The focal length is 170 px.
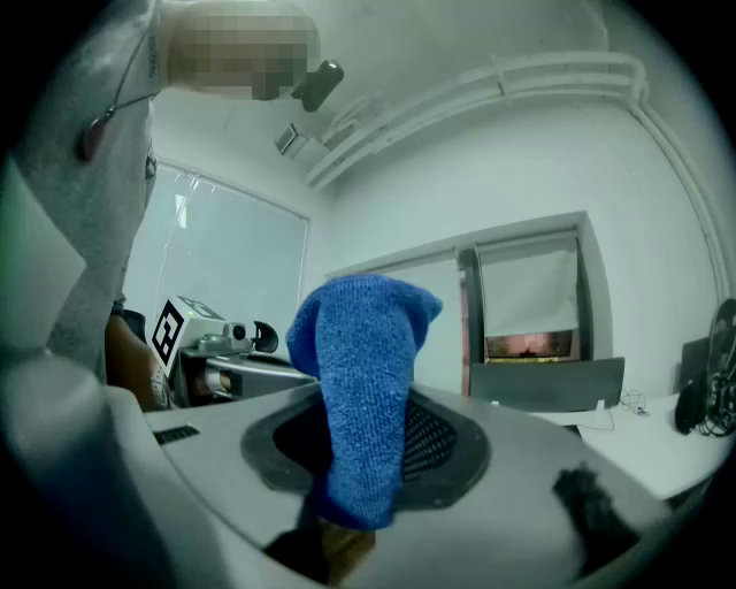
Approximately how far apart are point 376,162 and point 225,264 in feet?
5.751

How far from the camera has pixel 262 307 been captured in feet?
4.277

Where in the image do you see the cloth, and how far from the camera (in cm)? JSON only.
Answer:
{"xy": [367, 381], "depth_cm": 7.0}

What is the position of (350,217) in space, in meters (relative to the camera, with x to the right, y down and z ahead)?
(-0.199, -0.792, 1.687)

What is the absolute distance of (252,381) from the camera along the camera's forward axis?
0.372 ft

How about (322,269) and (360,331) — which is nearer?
(360,331)

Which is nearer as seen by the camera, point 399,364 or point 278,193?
point 399,364

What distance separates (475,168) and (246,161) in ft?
6.474

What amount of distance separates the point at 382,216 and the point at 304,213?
33.13 inches

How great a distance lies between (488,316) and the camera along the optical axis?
1056 millimetres

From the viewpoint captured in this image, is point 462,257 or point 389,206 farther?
point 389,206

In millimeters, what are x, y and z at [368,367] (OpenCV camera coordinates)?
(0, 31, 71)

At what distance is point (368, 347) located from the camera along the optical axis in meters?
0.072

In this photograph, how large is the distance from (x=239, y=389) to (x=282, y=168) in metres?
2.125

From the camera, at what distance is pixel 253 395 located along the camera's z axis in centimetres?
11.3

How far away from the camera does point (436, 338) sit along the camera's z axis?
1108mm

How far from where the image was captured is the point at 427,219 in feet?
3.733

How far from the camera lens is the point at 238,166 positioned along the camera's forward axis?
1152mm
